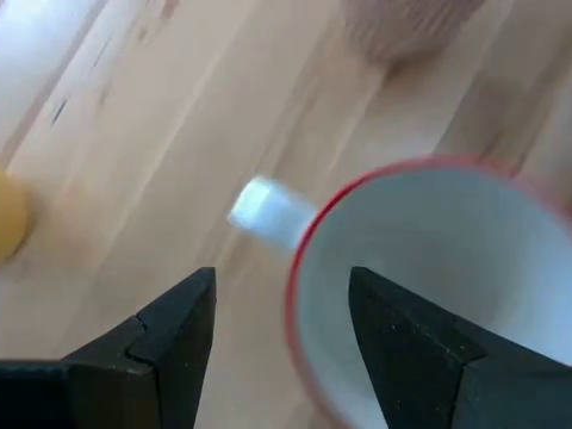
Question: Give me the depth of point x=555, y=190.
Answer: Close to 21.5 cm.

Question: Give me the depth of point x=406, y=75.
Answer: Close to 22.6 cm.

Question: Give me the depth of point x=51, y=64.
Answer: Close to 23.4 cm.

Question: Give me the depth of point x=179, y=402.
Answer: Close to 6.6 cm.

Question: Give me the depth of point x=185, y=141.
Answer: Close to 22.5 cm.

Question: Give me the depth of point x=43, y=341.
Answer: Close to 21.2 cm.

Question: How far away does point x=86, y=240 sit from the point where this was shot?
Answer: Looks like 21.9 cm.

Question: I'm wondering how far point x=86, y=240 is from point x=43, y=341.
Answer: Best guess: 6.4 cm.

